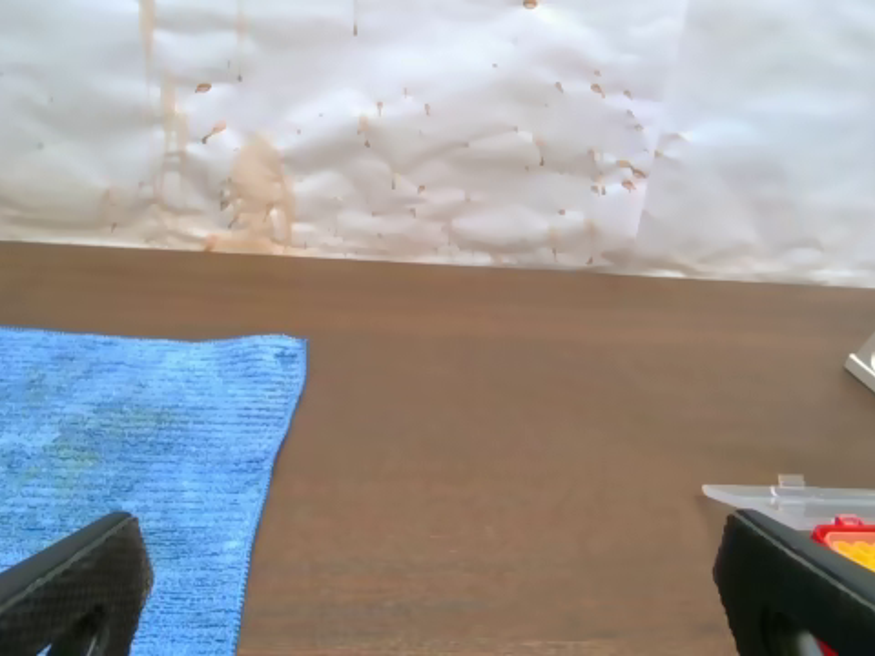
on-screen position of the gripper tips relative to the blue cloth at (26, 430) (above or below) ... below
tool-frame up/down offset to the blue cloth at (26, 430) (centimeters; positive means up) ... -14
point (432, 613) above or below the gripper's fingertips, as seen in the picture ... below
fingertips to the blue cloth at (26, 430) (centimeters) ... 35
